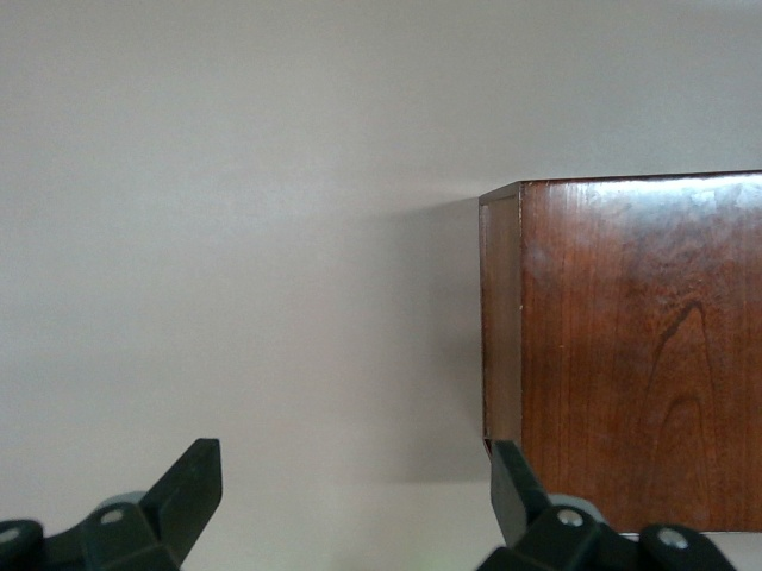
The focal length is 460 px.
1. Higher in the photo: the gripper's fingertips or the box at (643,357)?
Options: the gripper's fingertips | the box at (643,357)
the box at (643,357)
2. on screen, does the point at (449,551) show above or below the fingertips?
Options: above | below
below
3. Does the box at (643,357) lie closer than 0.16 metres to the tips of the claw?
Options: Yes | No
No
